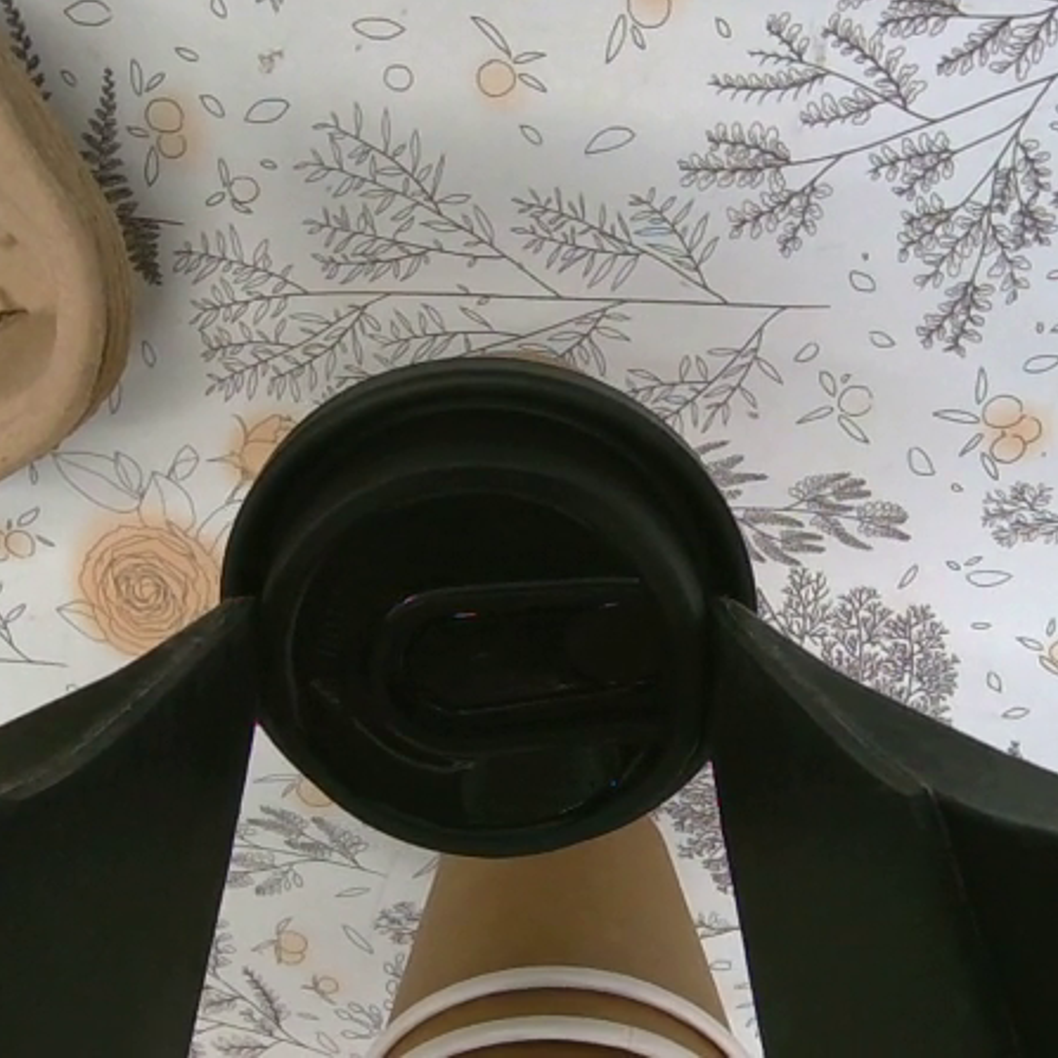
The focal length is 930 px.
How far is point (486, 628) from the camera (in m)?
0.142
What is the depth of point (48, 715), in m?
0.095
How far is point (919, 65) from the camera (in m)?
0.205
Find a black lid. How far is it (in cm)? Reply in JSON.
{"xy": [481, 550], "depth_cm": 13.8}
